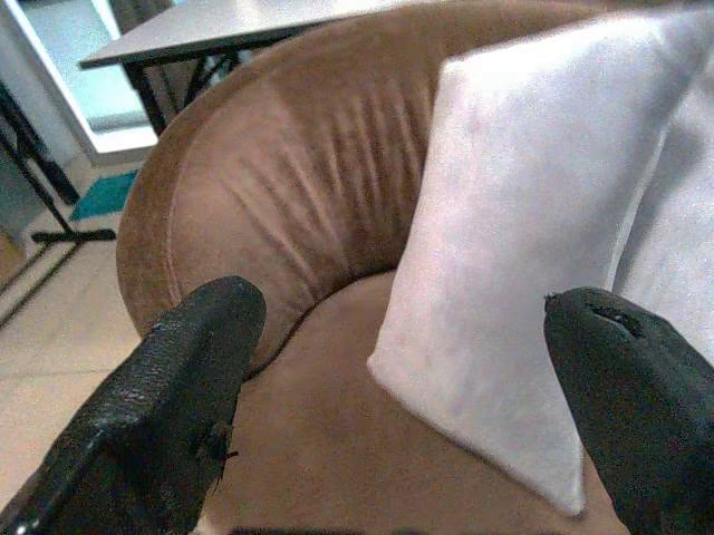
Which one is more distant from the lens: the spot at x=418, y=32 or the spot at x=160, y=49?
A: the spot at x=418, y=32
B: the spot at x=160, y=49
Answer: B: the spot at x=160, y=49
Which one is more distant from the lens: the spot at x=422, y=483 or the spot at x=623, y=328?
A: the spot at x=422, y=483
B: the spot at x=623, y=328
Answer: A: the spot at x=422, y=483
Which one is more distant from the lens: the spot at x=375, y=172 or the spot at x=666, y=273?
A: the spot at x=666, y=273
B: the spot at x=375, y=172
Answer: B: the spot at x=375, y=172
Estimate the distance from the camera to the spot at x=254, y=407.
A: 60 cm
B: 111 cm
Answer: A: 60 cm
